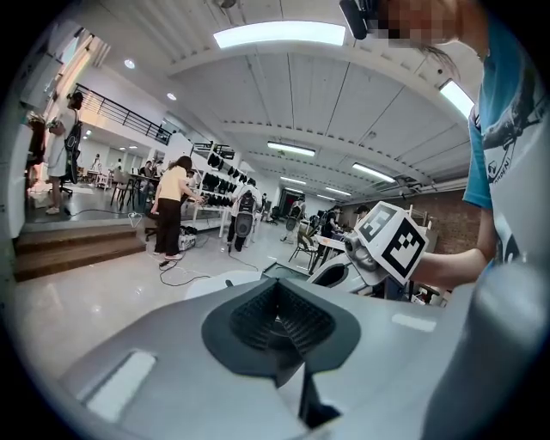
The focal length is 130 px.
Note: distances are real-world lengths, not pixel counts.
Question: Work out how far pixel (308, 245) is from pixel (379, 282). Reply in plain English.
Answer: As the crow flies, pixel (308, 245) to pixel (379, 282) is 2.46 meters.

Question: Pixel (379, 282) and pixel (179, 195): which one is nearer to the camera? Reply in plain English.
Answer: For pixel (379, 282) versus pixel (179, 195), closer to the camera is pixel (379, 282).

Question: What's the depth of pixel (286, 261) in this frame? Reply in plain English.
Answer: From where the picture was taken, pixel (286, 261) is about 2.44 meters away.

